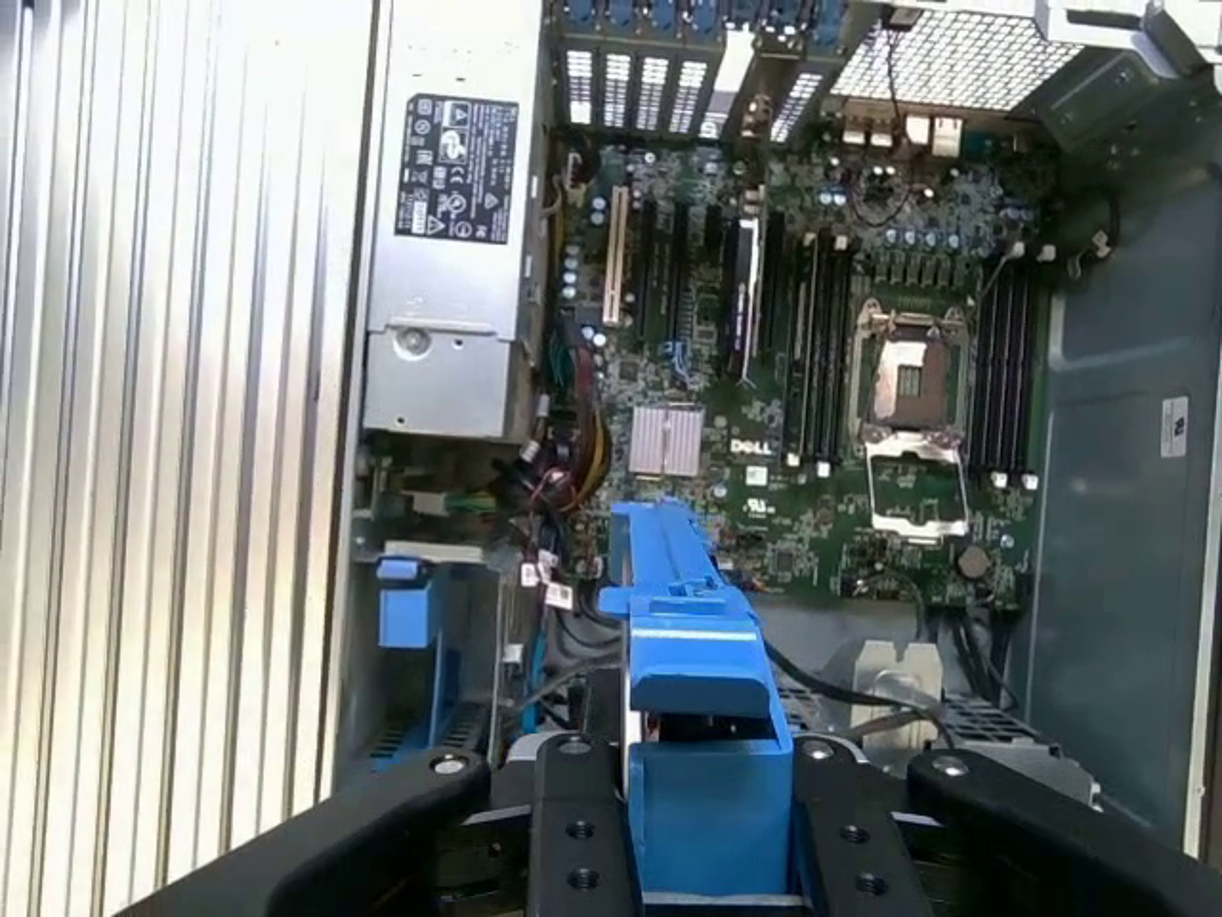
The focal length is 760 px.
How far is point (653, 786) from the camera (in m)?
0.105
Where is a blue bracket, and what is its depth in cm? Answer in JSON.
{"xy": [707, 801], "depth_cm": 10.5}
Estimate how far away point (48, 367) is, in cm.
50.4
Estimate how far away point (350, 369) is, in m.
0.334
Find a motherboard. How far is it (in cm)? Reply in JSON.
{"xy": [812, 325], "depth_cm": 48.3}
